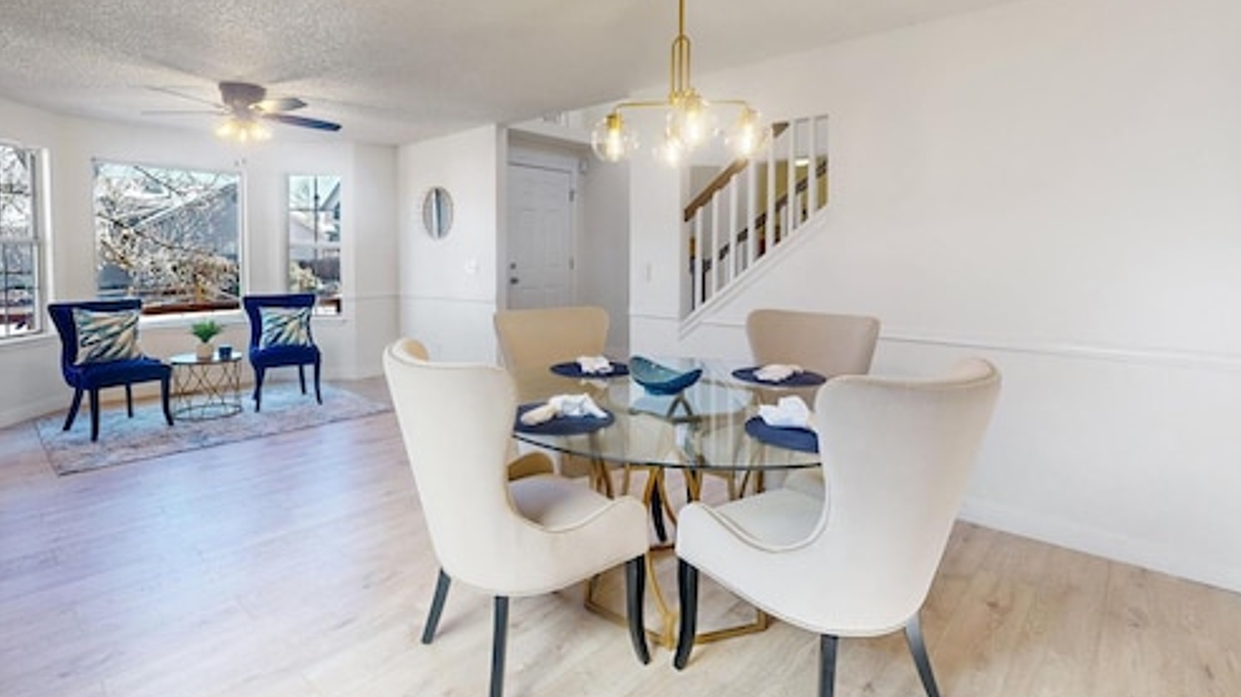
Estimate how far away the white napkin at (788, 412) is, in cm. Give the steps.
Edge pixels: (757, 410), (812, 414)
Physical size ~ 16.4 cm
Apparent size = sqrt((812 - 757)**2 + (414 - 410)**2) = 55 px
Focal length ~ 650 px
Depth = focal length * physical size / apparent size = 650 * 16.4 / 55 = 193.8 cm
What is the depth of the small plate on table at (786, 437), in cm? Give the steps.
Edge pixels: (744, 426), (819, 444)
Physical size ~ 21.7 cm
Apparent size = sqrt((819 - 744)**2 + (444 - 426)**2) = 77 px
Depth = focal length * physical size / apparent size = 650 * 21.7 / 77 = 183.2 cm
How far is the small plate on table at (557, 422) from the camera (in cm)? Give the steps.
Edge pixels: (516, 412), (613, 422)
Physical size ~ 29.8 cm
Apparent size = sqrt((613 - 516)**2 + (422 - 412)**2) = 98 px
Depth = focal length * physical size / apparent size = 650 * 29.8 / 98 = 197.7 cm
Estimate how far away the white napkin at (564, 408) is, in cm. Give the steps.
Edge pixels: (520, 420), (607, 413)
Physical size ~ 28.4 cm
Apparent size = sqrt((607 - 520)**2 + (420 - 413)**2) = 87 px
Depth = focal length * physical size / apparent size = 650 * 28.4 / 87 = 212.2 cm
